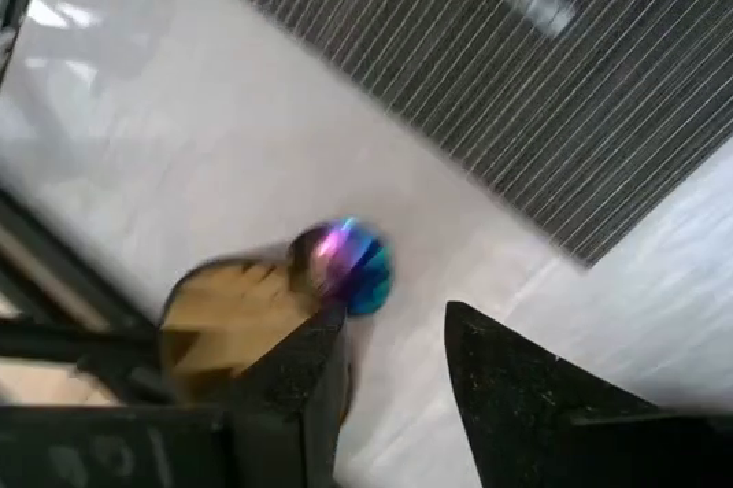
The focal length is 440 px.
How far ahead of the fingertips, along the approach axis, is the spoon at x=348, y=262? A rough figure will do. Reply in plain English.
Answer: Around 16 centimeters to go.
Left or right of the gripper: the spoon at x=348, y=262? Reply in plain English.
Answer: Going by the photo, left.
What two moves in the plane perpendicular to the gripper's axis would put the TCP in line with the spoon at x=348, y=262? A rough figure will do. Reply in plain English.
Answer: Go 2 centimeters left and 5 centimeters down.
